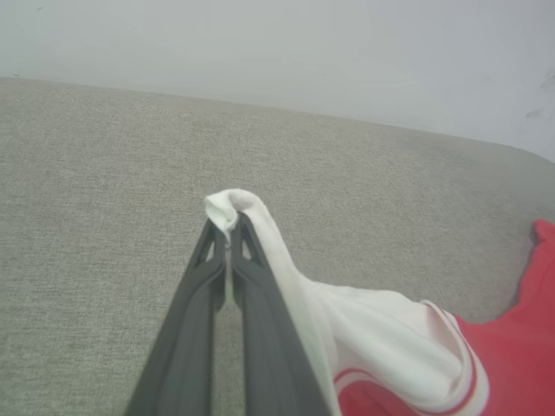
In camera coordinates, pixel (455, 269) has a depth of 0.248 m.
In camera coordinates, pixel (526, 391) has a depth of 0.183 m.
In camera coordinates, pixel (80, 147) has a depth of 0.233 m.
In camera coordinates, pixel (401, 98) has a depth of 0.634 m.
